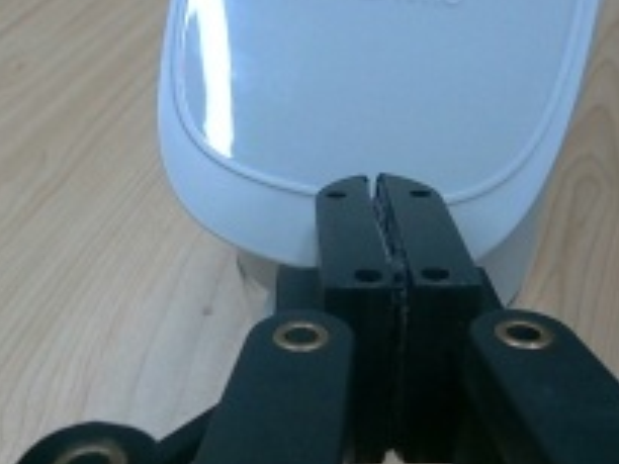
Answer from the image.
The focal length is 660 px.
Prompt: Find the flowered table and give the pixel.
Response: I can't spot any flowered table.

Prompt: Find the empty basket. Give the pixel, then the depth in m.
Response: I don't see any empty basket in this image.

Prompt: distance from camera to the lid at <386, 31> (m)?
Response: 0.149 metres, roughly.

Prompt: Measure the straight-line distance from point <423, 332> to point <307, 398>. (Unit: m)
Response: Looks like 0.024 metres.

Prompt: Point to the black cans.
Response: I can't see the black cans here.

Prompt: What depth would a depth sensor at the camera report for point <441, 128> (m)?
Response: Estimated at 0.141 metres.

